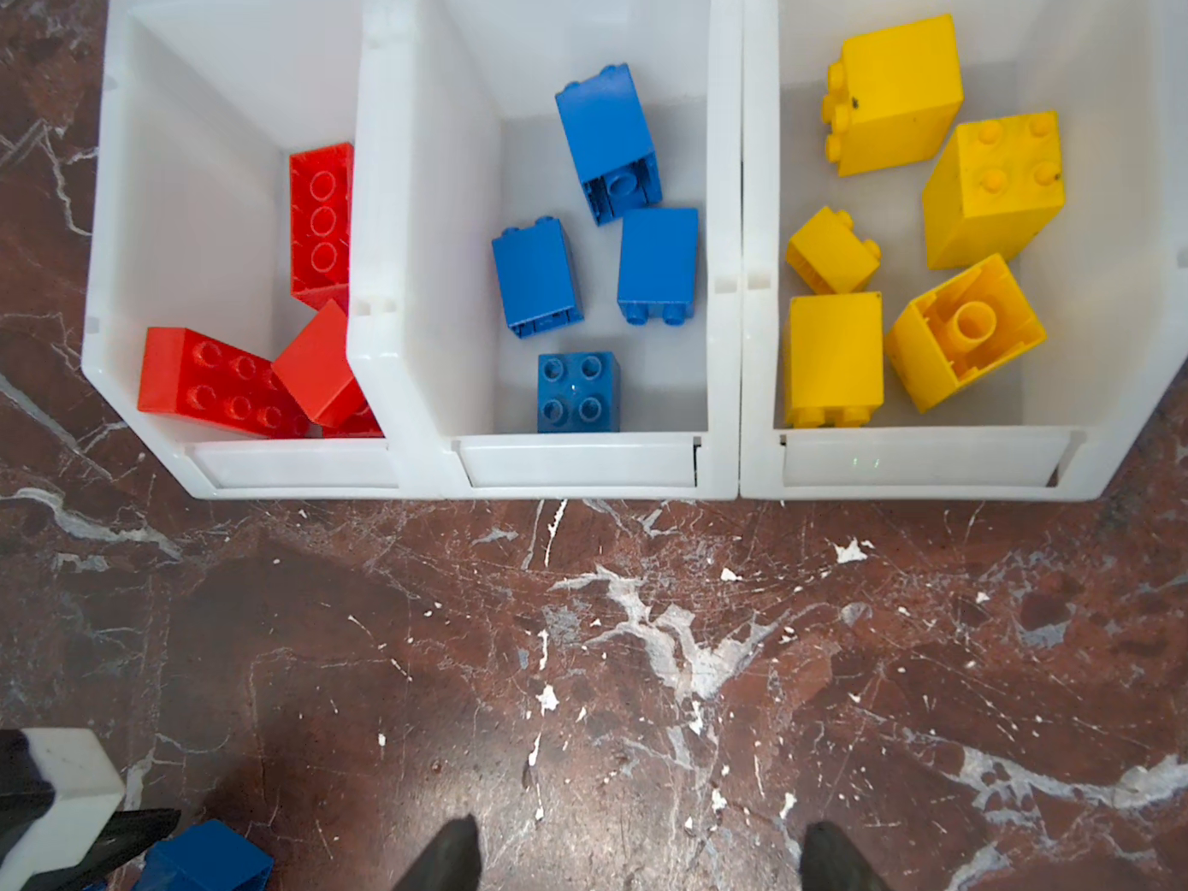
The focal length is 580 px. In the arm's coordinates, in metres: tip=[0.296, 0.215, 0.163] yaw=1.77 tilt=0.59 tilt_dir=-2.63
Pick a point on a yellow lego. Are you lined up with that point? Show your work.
Yellow lego: at (992, 197)
Where the gripper would land: (700, 677)
Gap right in the image ≈ 0.103 m
Gap up in the image ≈ 0.159 m
Image right, in the arm's axes = (cos(yaw), sin(yaw)) = (cos(1.77), sin(1.77)) = (-0.198, 0.980)
Image up, in the arm's axes = (-sin(yaw), cos(yaw)) = (-0.980, -0.198)
Move = gap right × image right + gap up × image up = 0.103 × (-0.198, 0.980) + 0.159 × (-0.980, -0.198) = (-0.176, 0.069) m
Goal = tip + move = (0.296, 0.215) + (-0.176, 0.069) = (0.120, 0.284) m
Distance to move = √((-0.176)² + 0.069²) = 0.189 m
Lined up (within 0.02 m)? 0.189 ≥ 0.02, so no
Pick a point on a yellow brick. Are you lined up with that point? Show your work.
Yellow brick: at (895, 76)
Where the gripper would land: (700, 677)
Gap right in the image ≈ 0.077 m
Gap up in the image ≈ 0.212 m
Image right, in the arm's axes = (cos(yaw), sin(yaw)) = (cos(1.77), sin(1.77)) = (-0.198, 0.980)
Image up, in the arm's axes = (-sin(yaw), cos(yaw)) = (-0.980, -0.198)
Move = gap right × image right + gap up × image up = 0.077 × (-0.198, 0.980) + 0.212 × (-0.980, -0.198) = (-0.223, 0.033) m
Goal = tip + move = (0.296, 0.215) + (-0.223, 0.033) = (0.073, 0.248) m
Distance to move = √((-0.223)² + 0.033²) = 0.225 m
Lined up (within 0.02 m)? 0.225 ≥ 0.02, so no
